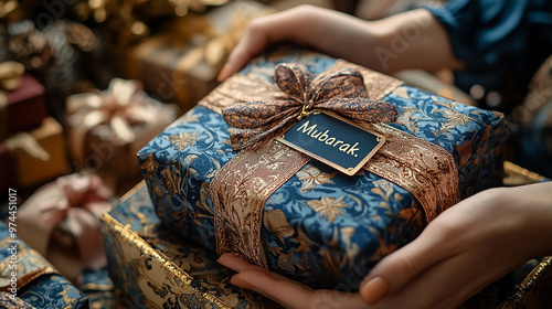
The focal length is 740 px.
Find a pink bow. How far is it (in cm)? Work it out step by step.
Position in the image: (304, 103)
Endpoints: (224, 118), (388, 103)
Size in pixels = √((388 − 224)² + (118 − 103)²) = 165 px
Actual size ≈ 11.9 cm
Depth = focal length × actual size ÷ size in pixels = 740 × 11.9 ÷ 165 = 53.4 cm
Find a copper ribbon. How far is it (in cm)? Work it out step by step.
Position in the image: (258, 187)
Endpoints: (214, 178), (446, 151)
Size in pixels = √((446 − 214)² + (178 − 151)²) = 234 px
Actual size ≈ 16.0 cm
Depth = focal length × actual size ÷ size in pixels = 740 × 16.0 ÷ 234 = 50.6 cm
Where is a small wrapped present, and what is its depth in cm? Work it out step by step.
Position in the image: (304, 187)
Endpoints: (145, 177), (499, 153)
Size in pixels = √((499 − 145)² + (177 − 153)²) = 355 px
Actual size ≈ 24.9 cm
Depth = focal length × actual size ÷ size in pixels = 740 × 24.9 ÷ 355 = 51.9 cm
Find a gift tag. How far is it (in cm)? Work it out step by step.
Position in the image: (333, 141)
Endpoints: (285, 131), (375, 151)
Size in pixels = √((375 − 285)² + (151 − 131)²) = 92 px
Actual size ≈ 6.5 cm
Depth = focal length × actual size ÷ size in pixels = 740 × 6.5 ÷ 92 = 52.3 cm
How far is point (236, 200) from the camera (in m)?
0.500
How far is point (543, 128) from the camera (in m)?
0.702
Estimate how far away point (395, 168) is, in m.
0.502
